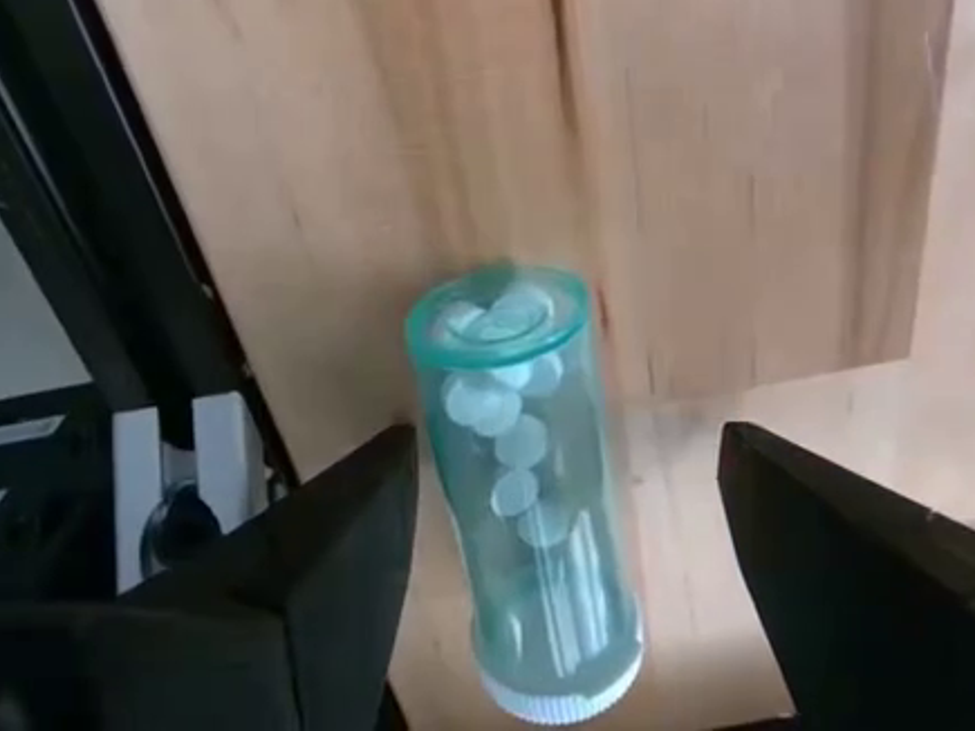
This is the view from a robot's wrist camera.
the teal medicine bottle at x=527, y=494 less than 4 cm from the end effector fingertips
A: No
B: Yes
B
